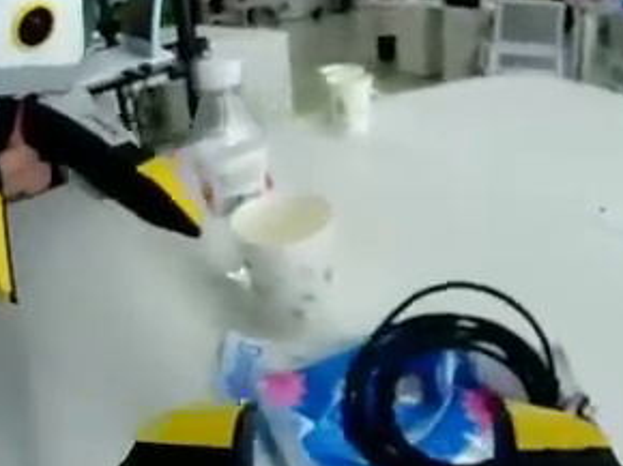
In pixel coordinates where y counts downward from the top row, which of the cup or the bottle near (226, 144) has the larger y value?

the cup

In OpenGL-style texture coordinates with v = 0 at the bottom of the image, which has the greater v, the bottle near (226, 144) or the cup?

the bottle

